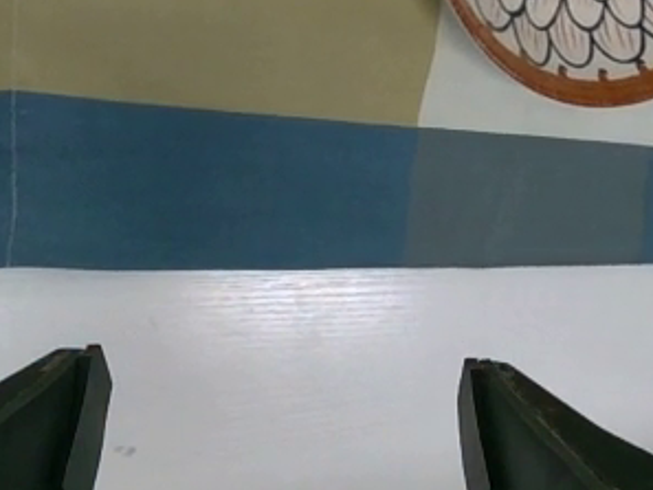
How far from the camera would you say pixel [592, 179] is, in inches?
Pixel [592, 179] sits about 16.3 in away.

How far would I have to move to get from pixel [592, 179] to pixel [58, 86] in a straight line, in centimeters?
~24.9 cm

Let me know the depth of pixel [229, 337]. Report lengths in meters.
The depth is 0.365 m.

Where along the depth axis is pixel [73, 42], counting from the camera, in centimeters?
Depth: 29.2 cm.

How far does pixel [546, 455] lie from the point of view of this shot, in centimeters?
Looks like 10.2 cm.

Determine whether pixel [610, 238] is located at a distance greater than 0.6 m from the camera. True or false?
False

